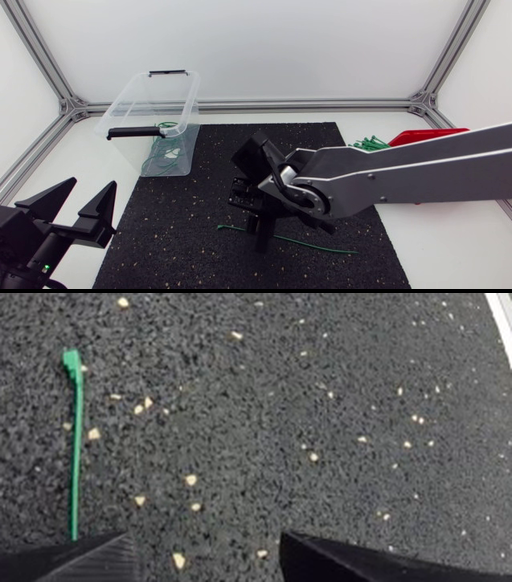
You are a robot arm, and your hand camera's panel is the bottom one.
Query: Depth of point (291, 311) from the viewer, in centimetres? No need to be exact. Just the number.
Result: 20
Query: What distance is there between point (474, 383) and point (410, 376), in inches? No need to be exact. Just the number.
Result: 4
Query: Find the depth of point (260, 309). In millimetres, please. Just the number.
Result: 189
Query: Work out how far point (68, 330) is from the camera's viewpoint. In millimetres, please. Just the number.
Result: 142
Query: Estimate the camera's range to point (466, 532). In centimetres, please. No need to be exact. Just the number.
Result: 24
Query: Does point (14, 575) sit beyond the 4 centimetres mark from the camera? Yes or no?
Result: yes
